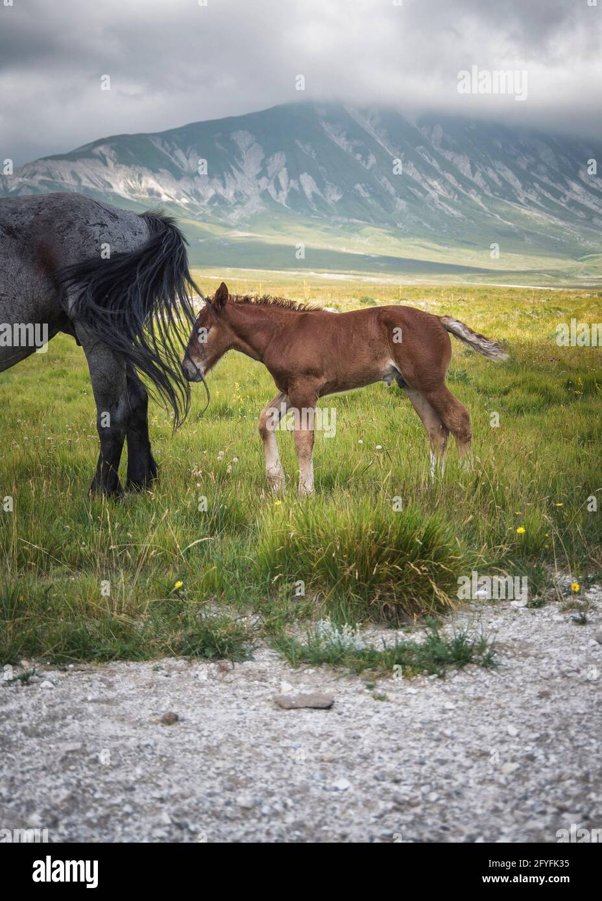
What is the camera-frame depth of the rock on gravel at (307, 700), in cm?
385.2
